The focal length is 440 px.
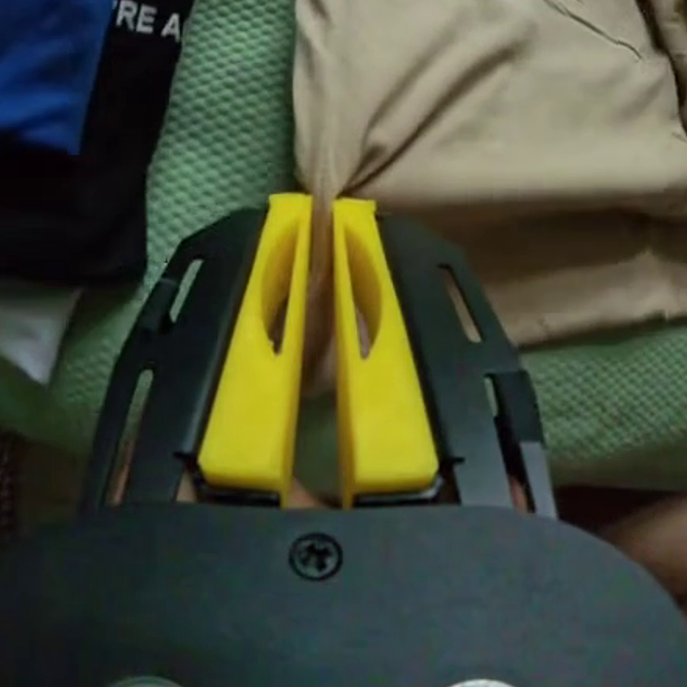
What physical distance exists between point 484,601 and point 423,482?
23 millimetres

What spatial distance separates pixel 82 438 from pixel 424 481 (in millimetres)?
230

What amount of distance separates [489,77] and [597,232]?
0.119 meters

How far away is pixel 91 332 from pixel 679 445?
0.388m

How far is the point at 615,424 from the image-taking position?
0.257 m

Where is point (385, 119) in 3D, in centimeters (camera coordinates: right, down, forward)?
(2.1, -10.5, 19.0)

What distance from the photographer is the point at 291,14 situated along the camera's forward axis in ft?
0.633

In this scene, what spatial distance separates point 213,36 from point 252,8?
1.11 inches

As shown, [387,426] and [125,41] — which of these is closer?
[387,426]

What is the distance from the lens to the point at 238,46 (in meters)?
0.192

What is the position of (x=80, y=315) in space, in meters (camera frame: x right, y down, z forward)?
(-0.131, -0.008, 0.197)

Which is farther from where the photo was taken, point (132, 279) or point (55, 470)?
point (55, 470)

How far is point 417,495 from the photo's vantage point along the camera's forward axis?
0.237 ft

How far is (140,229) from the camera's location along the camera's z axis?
191 millimetres

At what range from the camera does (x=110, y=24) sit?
136 millimetres

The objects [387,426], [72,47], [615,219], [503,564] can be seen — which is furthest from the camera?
[615,219]

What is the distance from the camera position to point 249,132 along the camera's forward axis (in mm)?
202

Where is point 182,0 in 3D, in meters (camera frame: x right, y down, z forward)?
(-0.077, -0.156, 0.153)

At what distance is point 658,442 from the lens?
26.8cm

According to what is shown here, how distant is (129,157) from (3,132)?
5.9 centimetres

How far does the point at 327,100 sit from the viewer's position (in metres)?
0.177

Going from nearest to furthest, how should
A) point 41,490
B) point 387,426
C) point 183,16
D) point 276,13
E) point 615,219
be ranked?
point 387,426, point 183,16, point 276,13, point 615,219, point 41,490

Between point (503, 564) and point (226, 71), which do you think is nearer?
point (503, 564)
